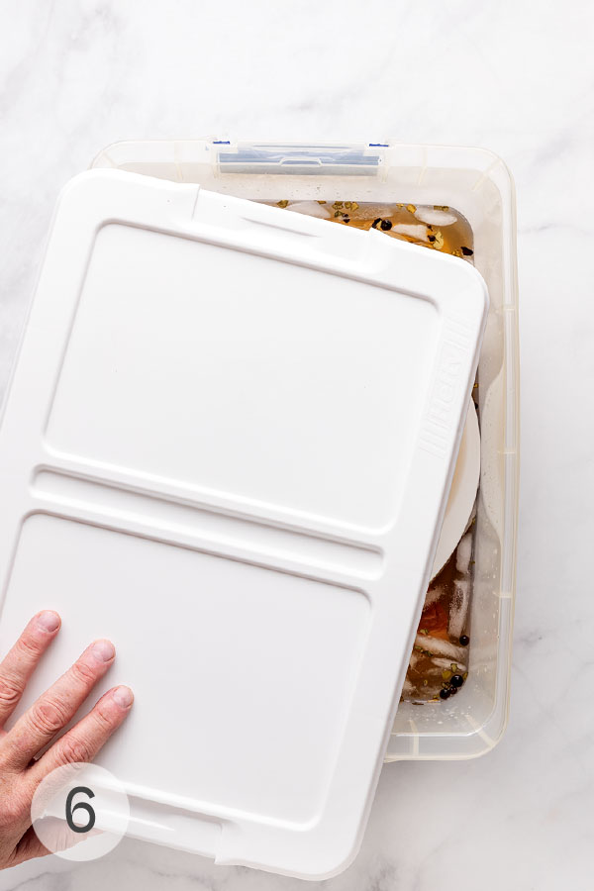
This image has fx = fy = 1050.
Relative to the camera, the clear plastic container sits at a depth of 72.5 centimeters.
From the image, the width of the clear plastic container is estimated at 31.0 centimeters.
